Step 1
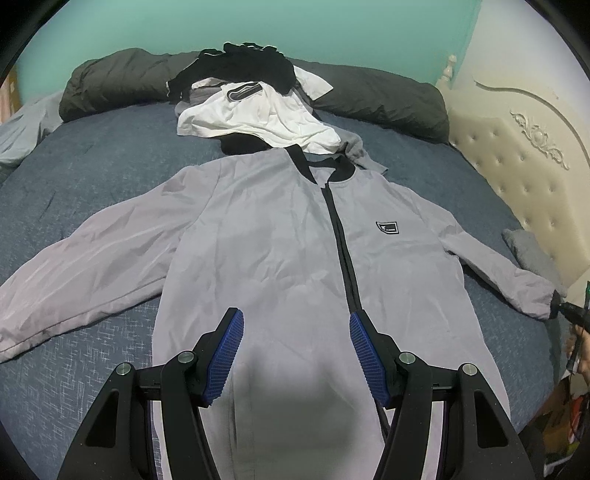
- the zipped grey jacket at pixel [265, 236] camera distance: 30.5 centimeters
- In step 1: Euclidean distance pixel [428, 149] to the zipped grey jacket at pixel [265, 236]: 89.9 centimeters
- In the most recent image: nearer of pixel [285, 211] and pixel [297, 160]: Pixel [285, 211]
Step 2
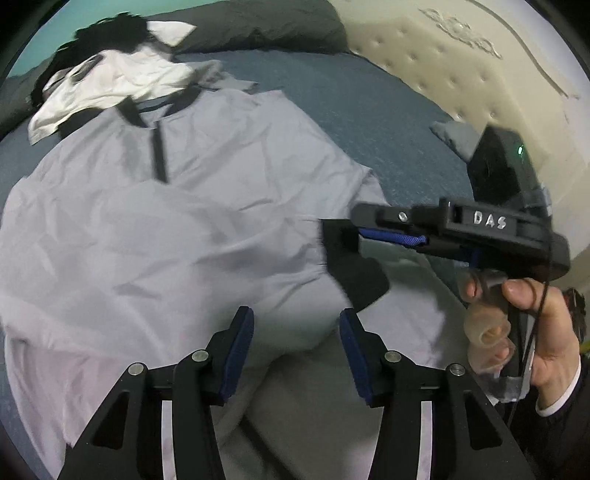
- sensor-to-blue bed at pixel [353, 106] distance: 42.9 centimeters
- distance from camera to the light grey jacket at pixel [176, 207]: 18.1 centimeters
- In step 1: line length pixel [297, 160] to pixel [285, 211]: 15.7 centimeters
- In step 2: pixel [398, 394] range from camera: 5.5 centimeters
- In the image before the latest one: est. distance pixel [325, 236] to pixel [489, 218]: 68.5 centimeters
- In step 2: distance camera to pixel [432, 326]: 16.9 centimeters
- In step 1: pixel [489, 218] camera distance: 57.5 centimeters
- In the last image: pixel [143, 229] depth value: 16.3 centimeters
